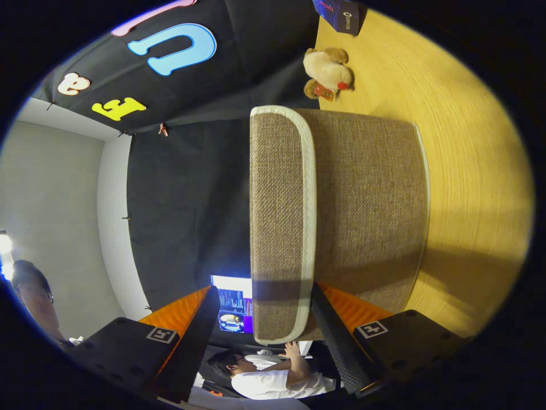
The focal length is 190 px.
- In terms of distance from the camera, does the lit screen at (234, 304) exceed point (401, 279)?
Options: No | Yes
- Yes
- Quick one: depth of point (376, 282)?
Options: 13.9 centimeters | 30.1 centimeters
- 13.9 centimeters
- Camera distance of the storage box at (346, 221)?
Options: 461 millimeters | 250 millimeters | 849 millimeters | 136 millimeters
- 136 millimeters
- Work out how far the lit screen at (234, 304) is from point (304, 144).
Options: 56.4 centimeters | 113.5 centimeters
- 113.5 centimeters
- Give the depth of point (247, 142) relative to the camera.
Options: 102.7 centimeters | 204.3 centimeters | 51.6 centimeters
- 102.7 centimeters
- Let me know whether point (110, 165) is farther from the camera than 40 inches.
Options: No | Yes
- Yes
